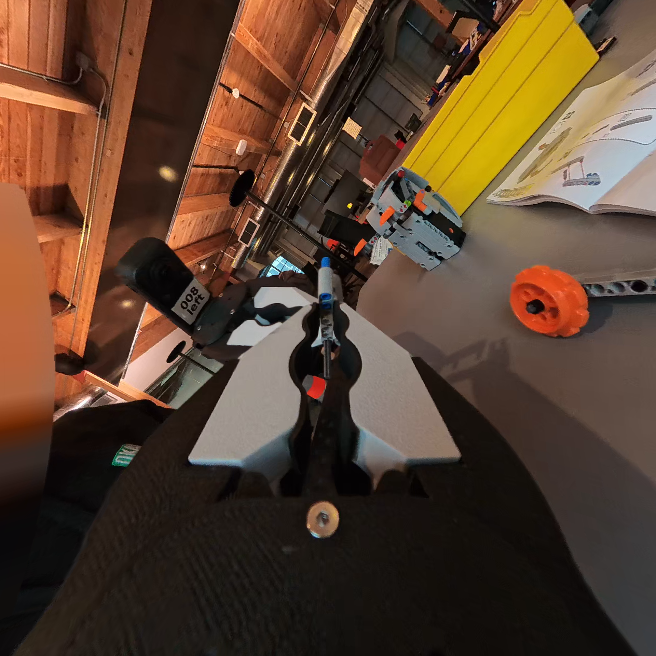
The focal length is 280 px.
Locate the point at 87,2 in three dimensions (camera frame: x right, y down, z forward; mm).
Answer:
(-1880, -2552, 2156)

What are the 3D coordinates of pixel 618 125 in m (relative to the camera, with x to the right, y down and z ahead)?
(0.188, -0.131, 0.178)

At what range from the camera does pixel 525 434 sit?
0.438 feet

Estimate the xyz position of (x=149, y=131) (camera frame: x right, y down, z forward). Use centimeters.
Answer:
(-169.4, -186.6, 260.7)

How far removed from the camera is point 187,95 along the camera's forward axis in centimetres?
245.7

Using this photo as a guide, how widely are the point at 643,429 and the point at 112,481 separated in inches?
16.96

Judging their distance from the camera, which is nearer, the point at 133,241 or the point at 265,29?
the point at 133,241

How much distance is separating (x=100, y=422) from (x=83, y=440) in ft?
0.11

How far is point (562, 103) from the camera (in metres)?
0.32

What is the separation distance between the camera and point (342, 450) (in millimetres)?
241

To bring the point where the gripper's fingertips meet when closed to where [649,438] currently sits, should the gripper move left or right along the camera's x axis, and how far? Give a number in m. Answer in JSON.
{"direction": "right", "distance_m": 0.114}

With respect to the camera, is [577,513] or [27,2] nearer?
[577,513]

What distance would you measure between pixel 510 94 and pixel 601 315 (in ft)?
1.08

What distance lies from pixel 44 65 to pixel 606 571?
3.79 meters

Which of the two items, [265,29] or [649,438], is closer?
[649,438]

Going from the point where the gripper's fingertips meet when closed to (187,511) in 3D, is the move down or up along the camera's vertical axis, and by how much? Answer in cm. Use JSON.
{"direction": "down", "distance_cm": 5.0}

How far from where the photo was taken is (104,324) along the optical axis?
3885 mm

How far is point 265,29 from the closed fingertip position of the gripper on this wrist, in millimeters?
5976

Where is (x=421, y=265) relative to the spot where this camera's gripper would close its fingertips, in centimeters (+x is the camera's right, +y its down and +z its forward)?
(12.9, -7.1, 22.1)

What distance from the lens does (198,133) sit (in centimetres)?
262.0

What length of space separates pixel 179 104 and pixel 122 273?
3.25 metres

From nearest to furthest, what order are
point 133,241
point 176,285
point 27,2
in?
point 176,285, point 27,2, point 133,241

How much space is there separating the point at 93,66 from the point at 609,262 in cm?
380.5

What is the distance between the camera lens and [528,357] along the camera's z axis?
159 millimetres

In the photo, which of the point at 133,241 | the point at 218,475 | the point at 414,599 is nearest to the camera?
the point at 414,599

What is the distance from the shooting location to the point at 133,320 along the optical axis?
3.92 m

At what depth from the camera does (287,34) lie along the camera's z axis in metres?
4.62
